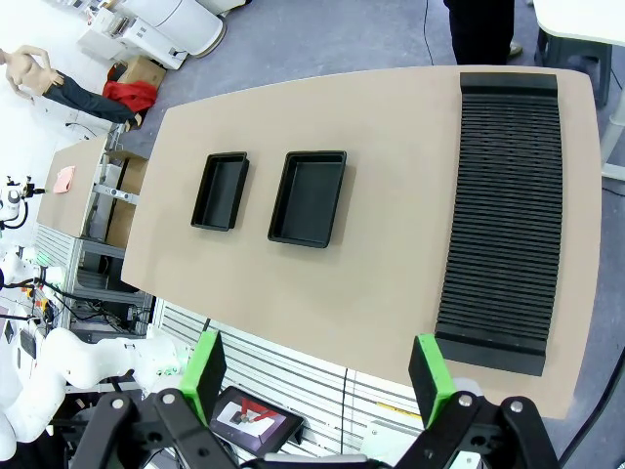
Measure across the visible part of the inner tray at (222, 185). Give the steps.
Actual span: about 18.9 cm
Edges: (211, 228), (229, 152)
Span in pixels = sqrt((229 - 211)^2 + (228 - 152)^2) = 78 px
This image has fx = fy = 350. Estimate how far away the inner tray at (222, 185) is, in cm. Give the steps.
Depth = focal length * actual span / span in pixels = 350 * 18.9 / 78 = 84.8 cm
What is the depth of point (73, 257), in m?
1.626
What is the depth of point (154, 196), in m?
0.992
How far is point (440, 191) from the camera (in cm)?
56.6
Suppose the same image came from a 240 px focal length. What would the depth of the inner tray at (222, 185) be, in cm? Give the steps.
Depth = focal length * actual span / span in pixels = 240 * 18.9 / 78 = 58.2 cm
